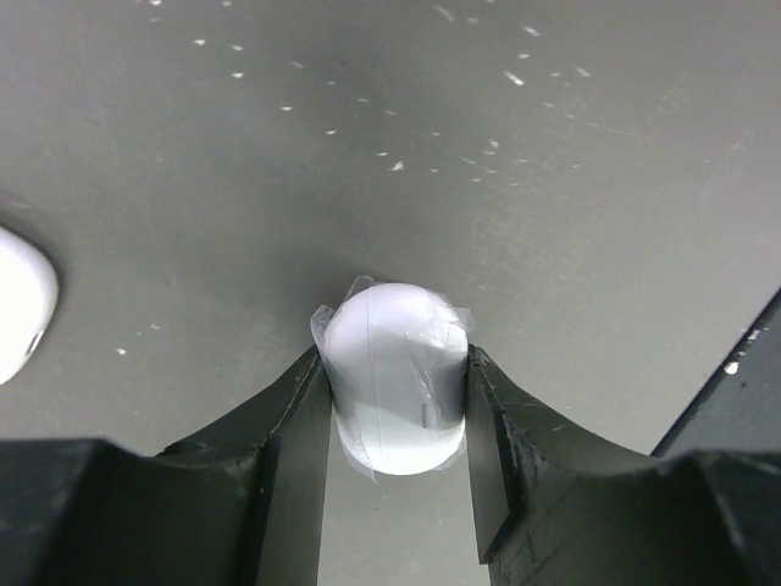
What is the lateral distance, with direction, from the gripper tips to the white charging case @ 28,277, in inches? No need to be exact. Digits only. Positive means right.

-4

